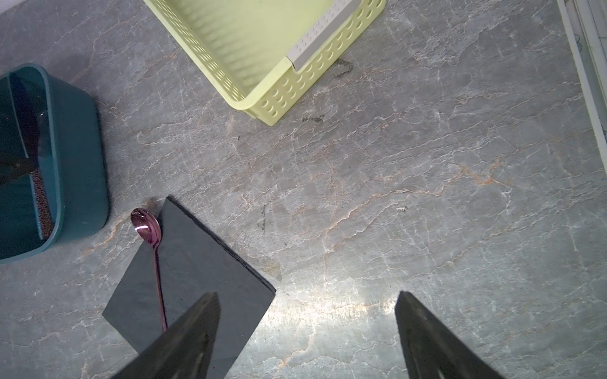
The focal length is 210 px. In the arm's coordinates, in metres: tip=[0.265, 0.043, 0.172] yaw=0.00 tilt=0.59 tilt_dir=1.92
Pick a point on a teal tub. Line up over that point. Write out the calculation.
Teal tub: pixel (75, 165)
Where the gripper would land: (335, 240)
Offset right in the picture ≈ -0.349 m
Offset up in the picture ≈ 0.092 m
Picture right, in the arm's axes = (cos(yaw), sin(yaw)) = (cos(0.00), sin(0.00)) = (1.000, 0.000)
Picture up, in the arm's axes = (-sin(yaw), cos(yaw)) = (0.000, 1.000)
Move = offset right × picture right + offset up × picture up = -0.349 × (1.000, 0.000) + 0.092 × (0.000, 1.000) = (-0.349, 0.092) m
Goal = tip + move = (0.265, 0.043) + (-0.349, 0.092) = (-0.084, 0.135) m
Length of the move = √((-0.349)² + 0.092²) = 0.361 m
Lined up before moving (within 0.02 m)? 0.361 ≥ 0.02, so no
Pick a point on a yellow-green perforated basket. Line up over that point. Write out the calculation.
Yellow-green perforated basket: pixel (275, 98)
Where the gripper would land: (335, 240)
Offset right in the picture ≈ -0.057 m
Offset up in the picture ≈ 0.146 m
Picture right, in the arm's axes = (cos(yaw), sin(yaw)) = (cos(0.00), sin(0.00)) = (1.000, 0.000)
Picture up, in the arm's axes = (-sin(yaw), cos(yaw)) = (0.000, 1.000)
Move = offset right × picture right + offset up × picture up = -0.057 × (1.000, 0.000) + 0.146 × (0.000, 1.000) = (-0.057, 0.146) m
Goal = tip + move = (0.265, 0.043) + (-0.057, 0.146) = (0.208, 0.189) m
Length of the move = √((-0.057)² + 0.146²) = 0.157 m
Lined up before moving (within 0.02 m)? 0.157 ≥ 0.02, so no
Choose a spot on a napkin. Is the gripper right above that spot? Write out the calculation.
Napkin: pixel (196, 278)
Where the gripper would land: (335, 240)
Offset right in the picture ≈ -0.187 m
Offset up in the picture ≈ -0.053 m
Picture right, in the arm's axes = (cos(yaw), sin(yaw)) = (cos(0.00), sin(0.00)) = (1.000, 0.000)
Picture up, in the arm's axes = (-sin(yaw), cos(yaw)) = (0.000, 1.000)
Move = offset right × picture right + offset up × picture up = -0.187 × (1.000, 0.000) + (-0.053) × (0.000, 1.000) = (-0.187, -0.053) m
Goal = tip + move = (0.265, 0.043) + (-0.187, -0.053) = (0.078, -0.010) m
Length of the move = √((-0.187)² + (-0.053)²) = 0.194 m
Lined up (within 0.02 m)? 0.194 ≥ 0.02, so no
